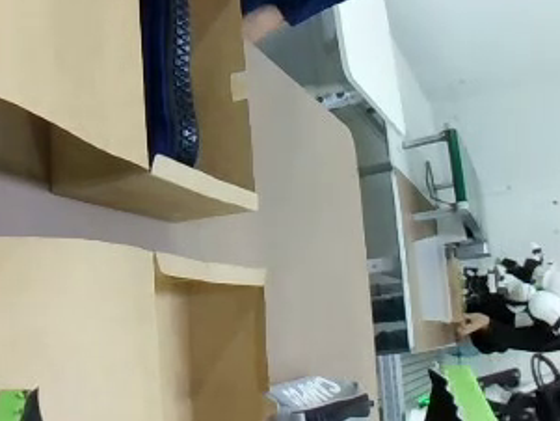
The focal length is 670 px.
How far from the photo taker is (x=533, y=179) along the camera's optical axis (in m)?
3.502

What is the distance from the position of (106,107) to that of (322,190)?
674 millimetres

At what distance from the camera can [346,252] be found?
1.116 m

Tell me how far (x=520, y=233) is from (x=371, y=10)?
2112 mm

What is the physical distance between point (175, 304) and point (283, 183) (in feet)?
1.097

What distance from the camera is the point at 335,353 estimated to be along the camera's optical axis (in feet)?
3.262

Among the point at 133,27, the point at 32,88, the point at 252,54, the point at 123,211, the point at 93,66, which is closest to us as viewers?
the point at 32,88

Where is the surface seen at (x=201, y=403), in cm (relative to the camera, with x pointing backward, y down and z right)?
(-60.3, 17.8, -7.0)

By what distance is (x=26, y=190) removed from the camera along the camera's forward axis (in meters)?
0.443

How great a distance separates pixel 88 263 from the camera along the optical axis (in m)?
0.367

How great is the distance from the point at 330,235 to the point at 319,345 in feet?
0.621

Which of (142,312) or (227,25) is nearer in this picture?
(142,312)

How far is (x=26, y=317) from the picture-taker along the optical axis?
32.1 centimetres

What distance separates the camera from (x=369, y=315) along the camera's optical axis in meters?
1.184

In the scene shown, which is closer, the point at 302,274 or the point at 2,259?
the point at 2,259

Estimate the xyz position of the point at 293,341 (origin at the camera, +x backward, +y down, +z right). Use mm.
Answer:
(-851, 167, 18)

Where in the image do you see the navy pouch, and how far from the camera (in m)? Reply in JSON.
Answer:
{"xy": [168, 45], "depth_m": 0.477}

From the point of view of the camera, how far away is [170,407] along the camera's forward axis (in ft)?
1.855
